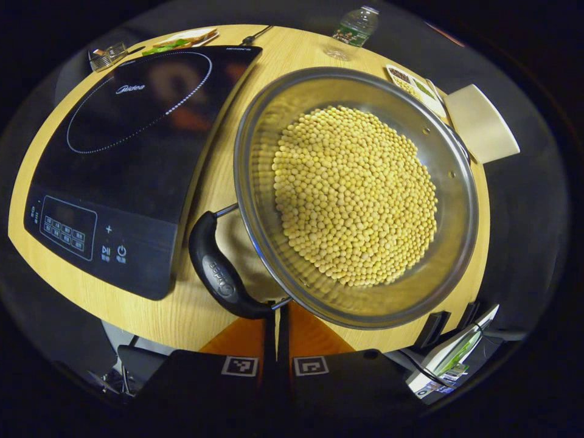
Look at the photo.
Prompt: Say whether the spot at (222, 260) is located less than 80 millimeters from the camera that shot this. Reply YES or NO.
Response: NO

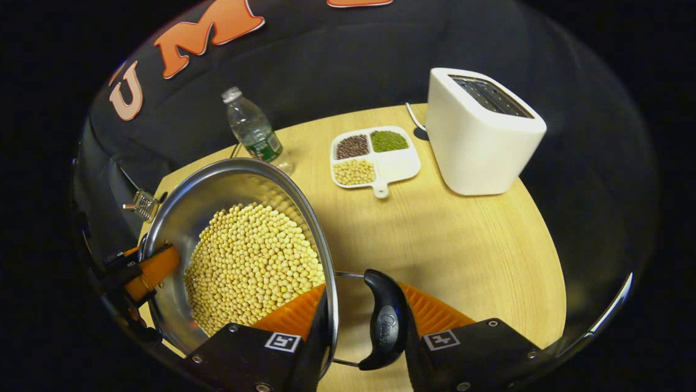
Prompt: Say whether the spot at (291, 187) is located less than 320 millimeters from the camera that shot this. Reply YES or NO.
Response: YES

